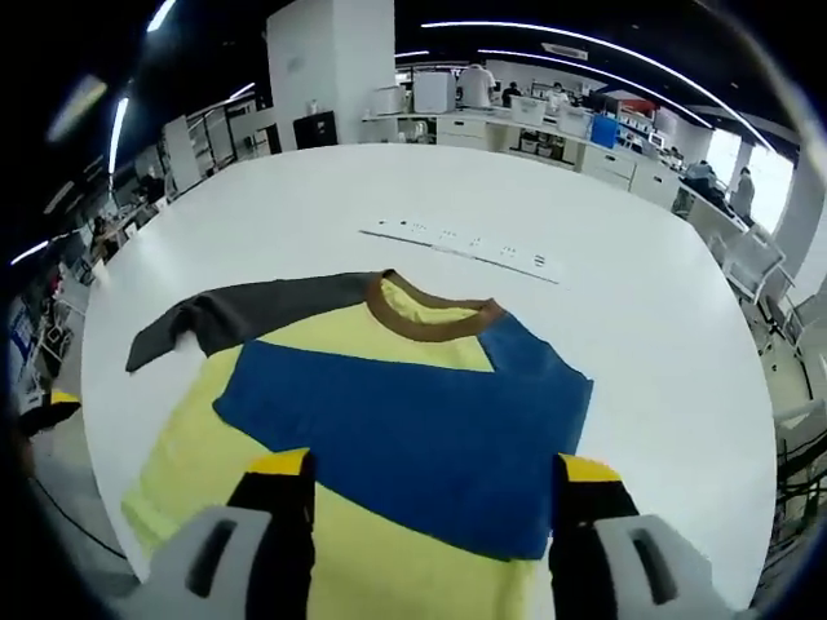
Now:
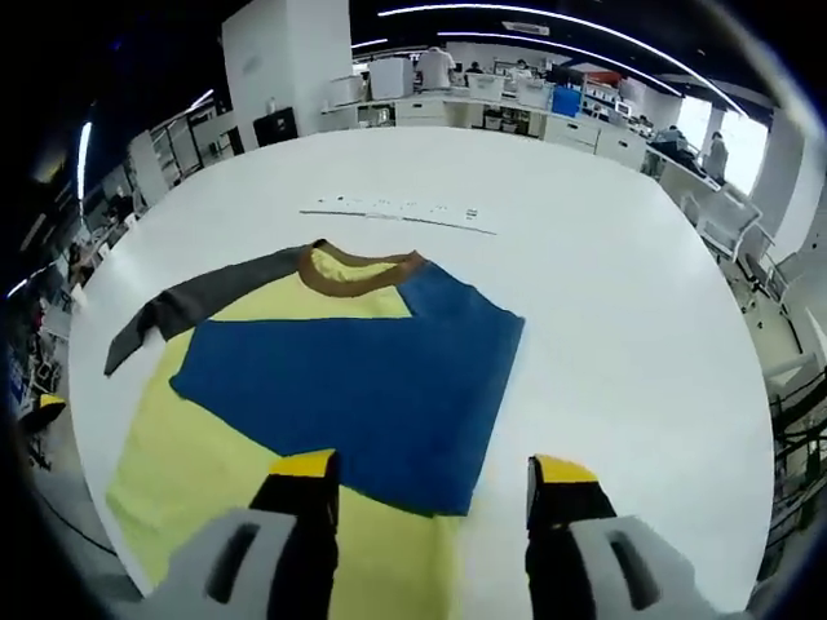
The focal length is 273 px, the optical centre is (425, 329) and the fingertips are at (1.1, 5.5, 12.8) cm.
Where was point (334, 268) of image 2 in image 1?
[408, 305]
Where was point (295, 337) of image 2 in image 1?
[367, 379]
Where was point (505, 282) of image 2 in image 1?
[567, 331]
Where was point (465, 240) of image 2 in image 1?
[531, 288]
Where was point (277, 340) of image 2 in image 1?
[348, 379]
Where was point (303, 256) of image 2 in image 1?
[371, 285]
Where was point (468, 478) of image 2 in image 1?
[542, 527]
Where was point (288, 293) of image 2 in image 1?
[357, 326]
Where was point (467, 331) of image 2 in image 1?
[544, 391]
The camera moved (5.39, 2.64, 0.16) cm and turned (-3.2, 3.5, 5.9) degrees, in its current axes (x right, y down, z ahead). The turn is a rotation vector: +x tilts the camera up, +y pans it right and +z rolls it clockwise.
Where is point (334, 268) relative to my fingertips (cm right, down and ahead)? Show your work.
In image 1: (408, 305)
Lens distortion: too large to triangulate
Depth: about 25.4 cm
Right of the camera: about -9.1 cm
Down from the camera: about -6.0 cm
From the fingertips = (right, down, depth) - fingertips = (-9.1, -6.0, 25.4) - (1.1, 5.5, 12.8) = (-10.2, -11.5, 12.6) cm
Between the fingers? no
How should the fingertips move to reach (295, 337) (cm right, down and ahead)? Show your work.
In image 1: (367, 379)
Lens distortion: too large to triangulate
Depth: about 20.4 cm
Right of the camera: about -10.6 cm
Down from the camera: about 0.7 cm
From the fingertips = (right, down, depth) - fingertips = (-10.6, 0.7, 20.4) - (1.1, 5.5, 12.8) = (-11.7, -4.8, 7.6) cm
Between the fingers? no
